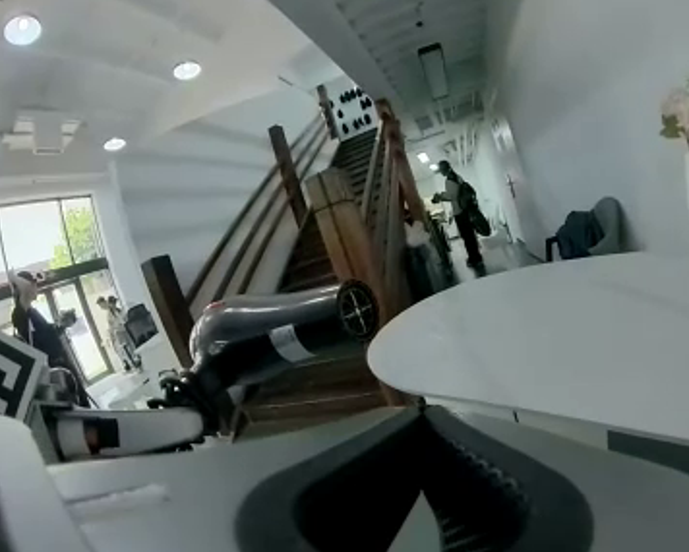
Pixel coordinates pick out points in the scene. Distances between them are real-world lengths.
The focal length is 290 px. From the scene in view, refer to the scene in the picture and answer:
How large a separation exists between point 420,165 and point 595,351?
5001 millimetres

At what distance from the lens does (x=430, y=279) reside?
250.2 centimetres

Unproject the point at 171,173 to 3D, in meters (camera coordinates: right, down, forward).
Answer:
(-1.391, -0.778, 2.207)

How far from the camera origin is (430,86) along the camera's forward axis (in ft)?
8.565

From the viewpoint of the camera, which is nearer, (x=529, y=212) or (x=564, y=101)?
(x=564, y=101)

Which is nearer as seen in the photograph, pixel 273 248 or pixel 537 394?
pixel 537 394

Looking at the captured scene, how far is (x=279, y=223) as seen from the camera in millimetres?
3231

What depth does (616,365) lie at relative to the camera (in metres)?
0.234

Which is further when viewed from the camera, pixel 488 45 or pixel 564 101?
pixel 488 45

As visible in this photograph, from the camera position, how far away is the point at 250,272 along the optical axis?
8.688 ft

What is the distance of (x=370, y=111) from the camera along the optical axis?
642.6 centimetres

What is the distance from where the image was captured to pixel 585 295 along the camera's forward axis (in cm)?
42.3

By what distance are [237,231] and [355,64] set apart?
1794mm

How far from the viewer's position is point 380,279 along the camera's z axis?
130.5cm

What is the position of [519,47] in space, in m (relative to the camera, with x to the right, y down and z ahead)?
(1.108, -1.614, 1.456)

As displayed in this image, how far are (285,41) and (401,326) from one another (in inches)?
246.00

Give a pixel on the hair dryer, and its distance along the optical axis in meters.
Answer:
[283,328], 0.220 meters

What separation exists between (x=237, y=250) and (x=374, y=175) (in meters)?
1.407
